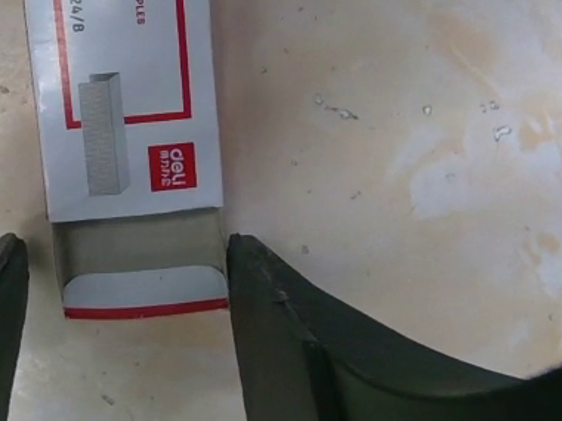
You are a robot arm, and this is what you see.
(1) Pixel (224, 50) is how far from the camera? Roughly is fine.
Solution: 14 centimetres
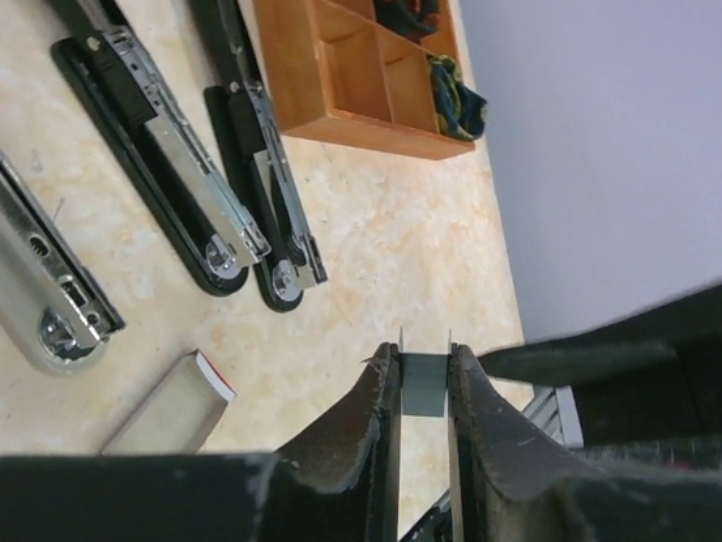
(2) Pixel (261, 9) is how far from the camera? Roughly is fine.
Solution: 42 centimetres
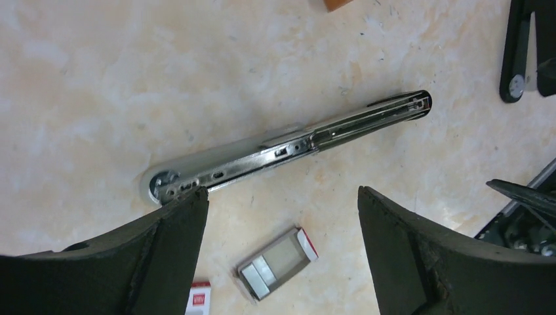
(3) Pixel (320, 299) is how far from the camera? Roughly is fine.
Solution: 30 centimetres
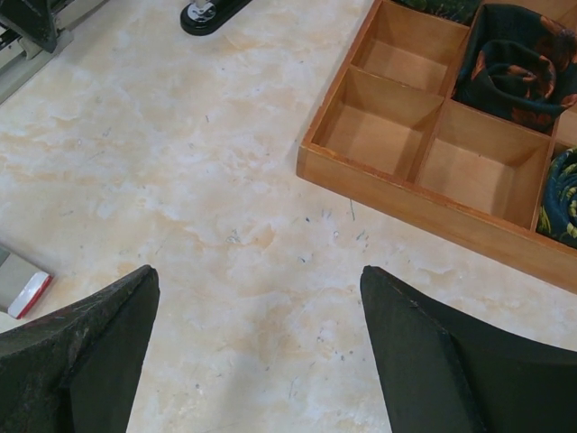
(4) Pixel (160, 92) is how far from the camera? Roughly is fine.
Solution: 36 centimetres
